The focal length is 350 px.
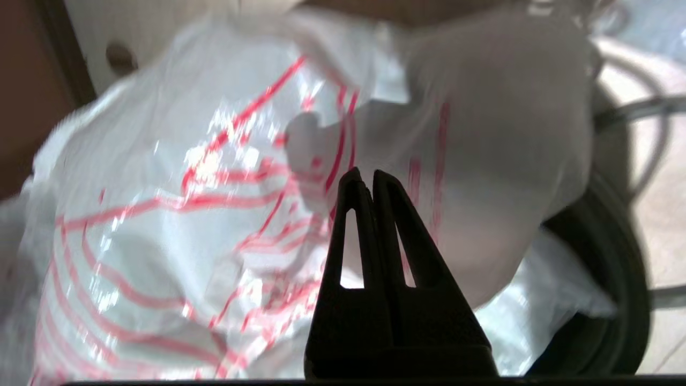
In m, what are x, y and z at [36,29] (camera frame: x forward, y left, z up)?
(0.493, 0.438, 0.235)

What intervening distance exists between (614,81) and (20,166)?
775mm

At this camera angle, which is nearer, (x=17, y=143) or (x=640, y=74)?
(x=640, y=74)

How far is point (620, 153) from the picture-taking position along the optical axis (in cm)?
35.2

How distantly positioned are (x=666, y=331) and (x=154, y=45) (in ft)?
2.57

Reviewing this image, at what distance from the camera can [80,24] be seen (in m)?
0.51

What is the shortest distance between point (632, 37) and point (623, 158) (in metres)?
0.12

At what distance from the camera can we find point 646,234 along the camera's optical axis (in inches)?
15.11

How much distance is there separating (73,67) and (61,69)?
16 mm

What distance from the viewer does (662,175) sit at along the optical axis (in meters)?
0.35

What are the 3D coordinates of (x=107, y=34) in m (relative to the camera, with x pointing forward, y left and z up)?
(0.503, 0.344, 0.234)

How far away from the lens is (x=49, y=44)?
51.2 centimetres

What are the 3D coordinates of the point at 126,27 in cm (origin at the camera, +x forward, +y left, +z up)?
(48.5, 30.5, 23.5)

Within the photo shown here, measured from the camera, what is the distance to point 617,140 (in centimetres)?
34.8

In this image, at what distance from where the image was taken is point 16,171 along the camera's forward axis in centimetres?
51.9

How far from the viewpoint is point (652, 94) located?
318mm

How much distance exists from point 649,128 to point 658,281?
0.20 meters

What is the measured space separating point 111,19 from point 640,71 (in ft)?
2.10

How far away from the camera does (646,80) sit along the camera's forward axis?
31.4 cm
